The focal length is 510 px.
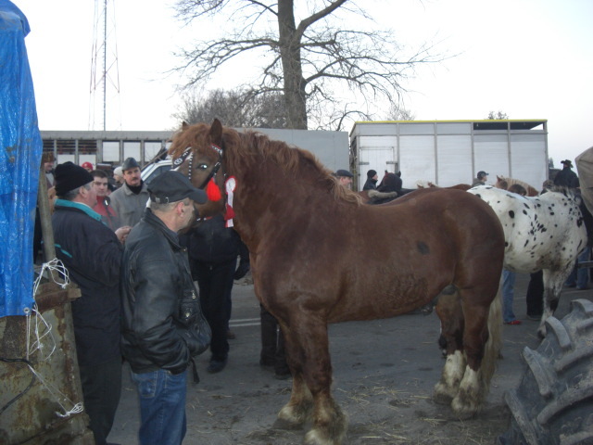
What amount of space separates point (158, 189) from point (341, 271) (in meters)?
1.47

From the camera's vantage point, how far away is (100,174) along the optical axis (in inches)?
220

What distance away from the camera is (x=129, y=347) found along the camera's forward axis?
8.15ft

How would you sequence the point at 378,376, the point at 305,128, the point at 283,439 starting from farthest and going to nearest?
the point at 305,128
the point at 378,376
the point at 283,439

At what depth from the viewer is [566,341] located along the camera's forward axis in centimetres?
207

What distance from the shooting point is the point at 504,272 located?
22.9ft

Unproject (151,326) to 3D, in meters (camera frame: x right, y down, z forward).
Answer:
(-0.65, 0.46, 2.28)

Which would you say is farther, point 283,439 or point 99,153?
point 99,153

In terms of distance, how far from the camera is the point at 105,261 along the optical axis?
280 cm

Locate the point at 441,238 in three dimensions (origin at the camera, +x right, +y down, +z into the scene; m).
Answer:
(1.10, 0.12, 3.90)

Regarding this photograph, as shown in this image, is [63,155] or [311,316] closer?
[311,316]

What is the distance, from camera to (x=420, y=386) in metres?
4.70

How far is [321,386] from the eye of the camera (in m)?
3.48

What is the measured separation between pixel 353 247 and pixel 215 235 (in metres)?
1.97

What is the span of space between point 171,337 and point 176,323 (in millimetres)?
174

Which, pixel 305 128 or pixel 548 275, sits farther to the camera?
pixel 305 128

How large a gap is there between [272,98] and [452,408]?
14559 mm

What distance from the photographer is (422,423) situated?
391cm

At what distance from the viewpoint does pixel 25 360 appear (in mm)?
2189

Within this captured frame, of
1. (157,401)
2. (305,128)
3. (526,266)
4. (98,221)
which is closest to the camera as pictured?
(157,401)

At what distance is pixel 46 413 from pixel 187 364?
0.64 meters

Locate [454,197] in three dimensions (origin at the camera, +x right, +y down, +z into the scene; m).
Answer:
(1.29, -0.20, 4.19)

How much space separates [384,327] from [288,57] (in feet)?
37.3
